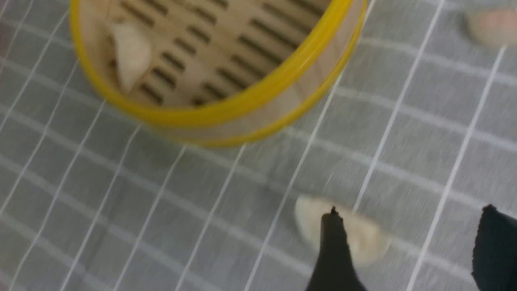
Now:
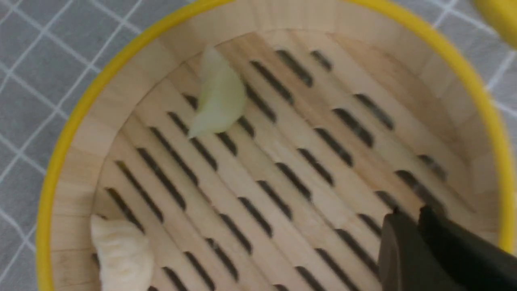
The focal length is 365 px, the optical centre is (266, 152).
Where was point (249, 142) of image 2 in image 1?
out of view
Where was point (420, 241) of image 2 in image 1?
on the gripper
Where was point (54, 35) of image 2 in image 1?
out of view
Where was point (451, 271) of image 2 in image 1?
on the gripper
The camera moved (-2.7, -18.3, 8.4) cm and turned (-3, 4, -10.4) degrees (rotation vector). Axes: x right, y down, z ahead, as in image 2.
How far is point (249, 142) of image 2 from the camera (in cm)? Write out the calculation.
Match in image 1: out of view, so can't triangulate
Estimated depth ~ 21.9 cm
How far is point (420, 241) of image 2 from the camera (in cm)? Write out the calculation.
Match in image 1: it moves with the camera, so can't triangulate
Estimated depth ~ 9.3 cm
